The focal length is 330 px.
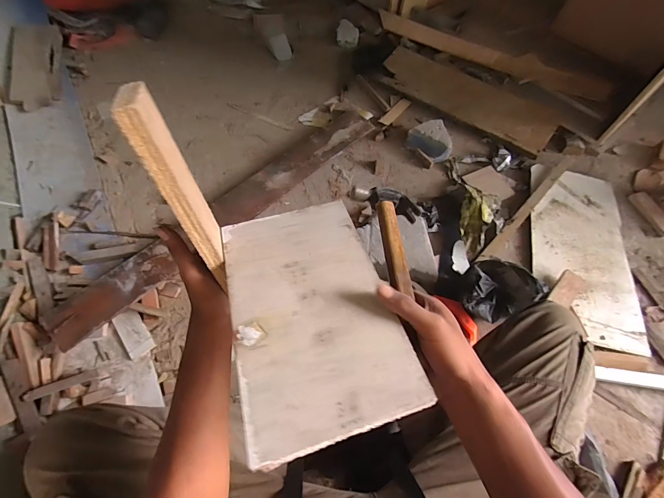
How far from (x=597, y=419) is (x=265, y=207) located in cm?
95.7

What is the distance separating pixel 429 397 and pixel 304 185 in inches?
33.83

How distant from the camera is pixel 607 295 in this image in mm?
872

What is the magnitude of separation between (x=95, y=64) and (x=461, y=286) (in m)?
1.596

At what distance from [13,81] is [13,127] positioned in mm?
192

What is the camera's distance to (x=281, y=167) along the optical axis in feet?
3.367

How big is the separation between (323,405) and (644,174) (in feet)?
4.453

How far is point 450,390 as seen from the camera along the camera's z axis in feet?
0.989

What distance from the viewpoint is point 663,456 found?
70.2 centimetres

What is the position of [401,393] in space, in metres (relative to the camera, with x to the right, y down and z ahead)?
(0.056, 0.116, 0.264)

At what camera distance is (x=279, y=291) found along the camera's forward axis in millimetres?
329

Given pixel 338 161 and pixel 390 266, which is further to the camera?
pixel 338 161

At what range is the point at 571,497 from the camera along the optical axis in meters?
0.290

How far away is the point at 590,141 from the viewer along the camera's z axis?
1077 mm

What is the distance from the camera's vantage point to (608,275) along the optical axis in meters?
0.896

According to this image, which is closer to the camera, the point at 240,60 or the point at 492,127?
the point at 492,127

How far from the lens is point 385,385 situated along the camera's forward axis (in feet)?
0.881

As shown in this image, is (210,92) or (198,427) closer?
(198,427)

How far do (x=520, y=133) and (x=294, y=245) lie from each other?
1.093 metres

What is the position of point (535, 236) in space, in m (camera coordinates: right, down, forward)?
(0.584, -0.036, 0.947)

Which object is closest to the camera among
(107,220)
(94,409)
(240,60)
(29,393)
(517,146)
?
(94,409)

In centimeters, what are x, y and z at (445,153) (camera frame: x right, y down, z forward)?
(36.2, -30.5, 105.1)

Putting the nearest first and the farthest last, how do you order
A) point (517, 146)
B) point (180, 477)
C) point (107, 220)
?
point (180, 477)
point (107, 220)
point (517, 146)
